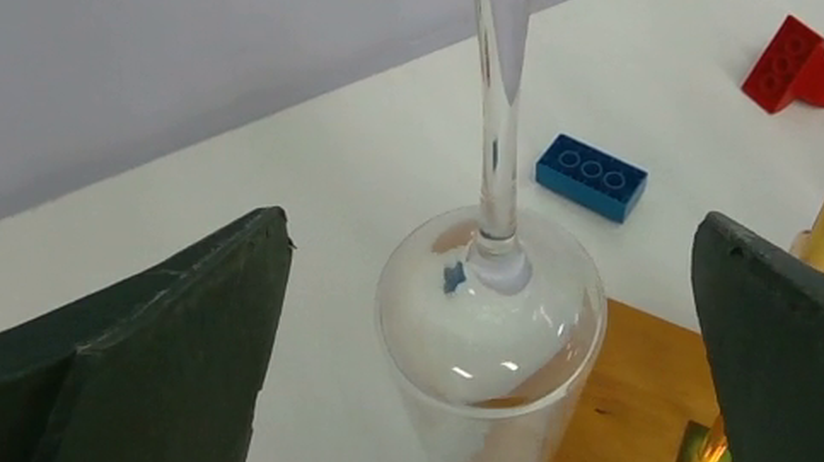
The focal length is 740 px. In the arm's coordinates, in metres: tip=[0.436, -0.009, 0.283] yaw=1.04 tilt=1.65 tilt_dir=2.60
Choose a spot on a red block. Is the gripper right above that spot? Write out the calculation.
Red block: at (799, 72)
Going straight down, the gripper lands: below the image
Gap right in the image ≈ 0.203 m
Gap up in the image ≈ 0.298 m
Image right, in the arm's axes = (cos(yaw), sin(yaw)) = (cos(1.04), sin(1.04)) = (0.506, 0.862)
Image up, in the arm's axes = (-sin(yaw), cos(yaw)) = (-0.862, 0.506)
Move = gap right × image right + gap up × image up = 0.203 × (0.506, 0.862) + 0.298 × (-0.862, 0.506) = (-0.154, 0.326) m
Target = tip + move = (0.436, -0.009) + (-0.154, 0.326) = (0.282, 0.317) m
Distance to move = √((-0.154)² + 0.326²) = 0.361 m
Lined up (within 0.02 m)? 0.361 ≥ 0.02, so no
